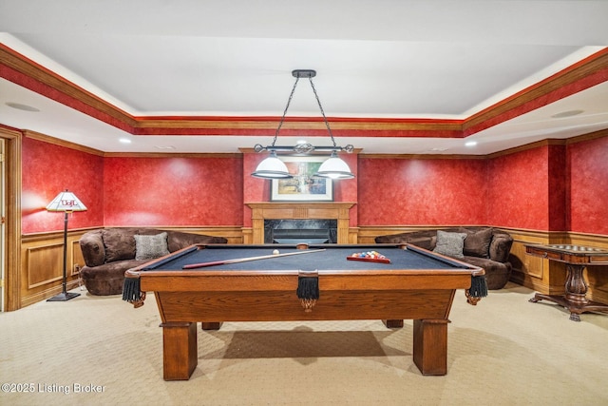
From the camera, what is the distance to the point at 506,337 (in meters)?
3.39

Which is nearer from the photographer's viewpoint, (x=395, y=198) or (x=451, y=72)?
(x=451, y=72)

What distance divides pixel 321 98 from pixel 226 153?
296 cm

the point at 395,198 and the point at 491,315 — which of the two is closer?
the point at 491,315

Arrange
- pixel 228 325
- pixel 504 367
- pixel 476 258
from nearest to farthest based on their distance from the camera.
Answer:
1. pixel 504 367
2. pixel 228 325
3. pixel 476 258

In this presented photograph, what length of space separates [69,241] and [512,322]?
265 inches

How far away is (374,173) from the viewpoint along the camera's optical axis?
21.2ft

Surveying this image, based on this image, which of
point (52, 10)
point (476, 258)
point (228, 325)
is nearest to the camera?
point (52, 10)

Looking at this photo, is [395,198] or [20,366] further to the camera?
[395,198]

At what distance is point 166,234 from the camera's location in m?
5.86

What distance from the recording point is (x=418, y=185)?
649 cm

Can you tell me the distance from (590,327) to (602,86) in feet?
9.01

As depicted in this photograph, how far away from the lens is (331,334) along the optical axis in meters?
3.45

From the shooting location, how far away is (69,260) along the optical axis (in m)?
5.27

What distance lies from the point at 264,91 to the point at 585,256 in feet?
14.7

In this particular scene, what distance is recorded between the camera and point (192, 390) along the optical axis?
2.44 meters

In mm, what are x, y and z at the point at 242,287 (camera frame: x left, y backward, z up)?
(464, -2361, -640)

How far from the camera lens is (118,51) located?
2801mm

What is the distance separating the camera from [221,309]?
8.29 ft

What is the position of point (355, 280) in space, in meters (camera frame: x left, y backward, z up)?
(-0.40, -2.38, -0.59)

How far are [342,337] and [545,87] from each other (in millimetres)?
3458

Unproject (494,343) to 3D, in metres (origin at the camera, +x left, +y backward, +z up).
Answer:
(-1.97, -3.22, -1.45)

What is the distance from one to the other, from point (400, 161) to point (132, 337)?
547 centimetres
